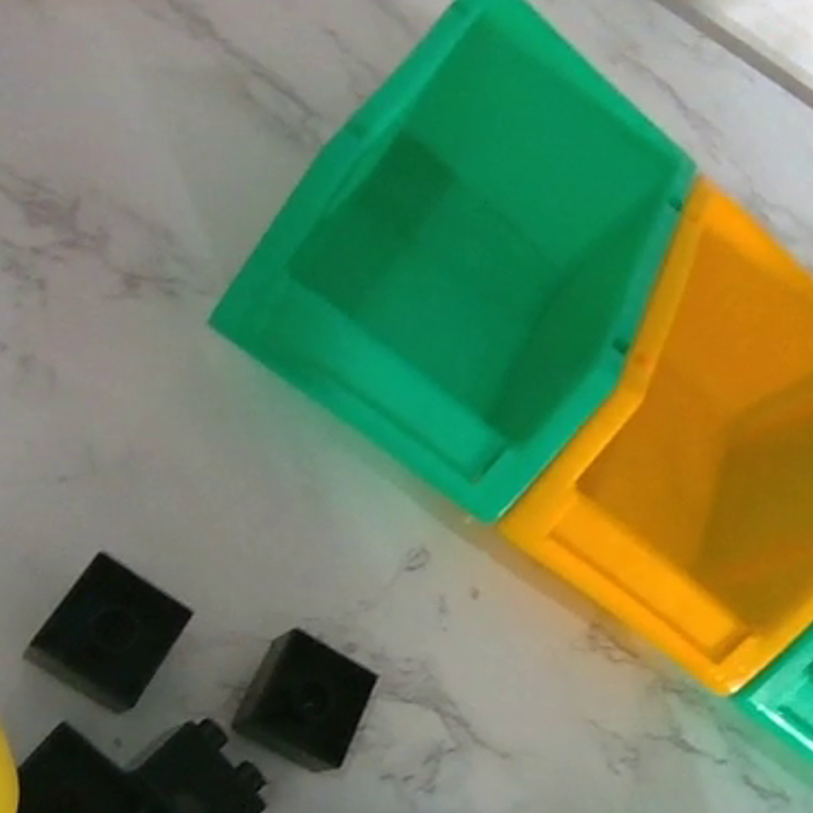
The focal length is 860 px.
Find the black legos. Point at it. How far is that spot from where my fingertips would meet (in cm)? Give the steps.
Where the fingertips would meet: pixel (441, 759), depth ≈ 9.5 cm
Black legos: pixel (108, 627), depth ≈ 23.6 cm
Forward = object depth − fingertip depth = 23.6 − 9.5 = 14.1 cm
Right of the fingertips ≈ -9.0 cm
Down from the fingertips ≈ 0.8 cm
Straight-line distance = √(forward² + right² + down²) = √(14.1² + (-9.0)² + 0.8²) = 16.7 cm
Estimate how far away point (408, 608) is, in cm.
31.1
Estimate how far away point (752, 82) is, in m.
0.592
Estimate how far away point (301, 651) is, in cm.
26.2
